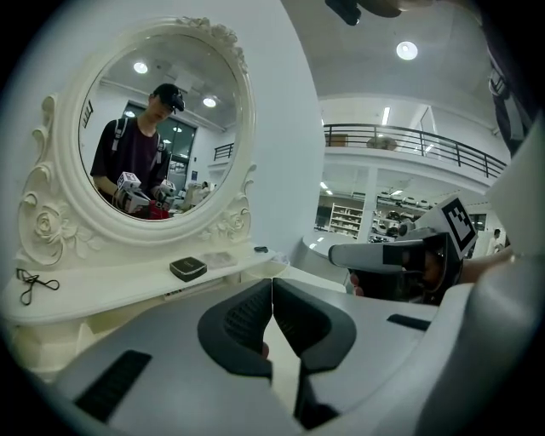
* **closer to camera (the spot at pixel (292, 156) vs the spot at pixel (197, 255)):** spot at pixel (197, 255)
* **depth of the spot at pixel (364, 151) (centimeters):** 273
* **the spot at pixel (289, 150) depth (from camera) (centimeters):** 76
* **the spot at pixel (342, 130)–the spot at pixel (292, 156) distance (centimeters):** 374
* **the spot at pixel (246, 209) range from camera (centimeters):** 50
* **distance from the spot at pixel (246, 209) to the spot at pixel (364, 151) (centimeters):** 376
